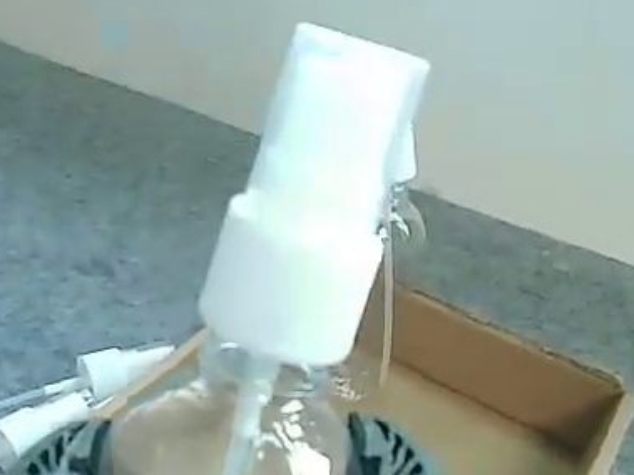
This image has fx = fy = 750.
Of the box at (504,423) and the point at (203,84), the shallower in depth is the box at (504,423).
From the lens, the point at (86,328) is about 355 mm away.
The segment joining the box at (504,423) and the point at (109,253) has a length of 223 mm.
